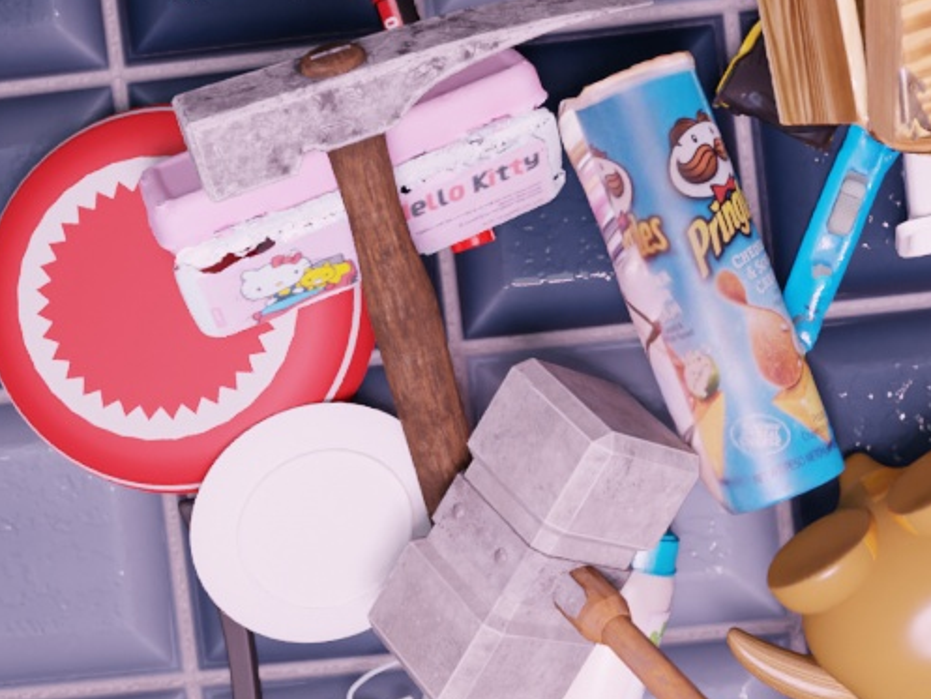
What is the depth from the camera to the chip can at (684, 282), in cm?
87.7
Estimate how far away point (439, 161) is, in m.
0.814
